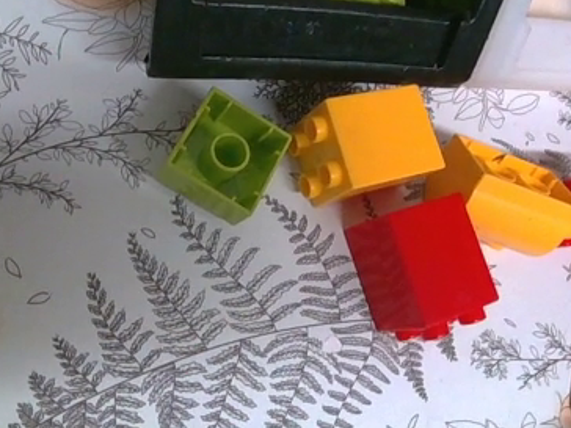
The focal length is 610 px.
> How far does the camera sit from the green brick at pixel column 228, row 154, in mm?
204mm
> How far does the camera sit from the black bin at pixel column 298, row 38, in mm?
200mm
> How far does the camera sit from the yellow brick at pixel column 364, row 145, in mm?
203mm
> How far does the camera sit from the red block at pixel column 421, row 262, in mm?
198mm
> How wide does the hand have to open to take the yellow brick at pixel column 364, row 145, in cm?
3.3cm
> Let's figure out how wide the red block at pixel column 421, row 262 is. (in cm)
4.3cm
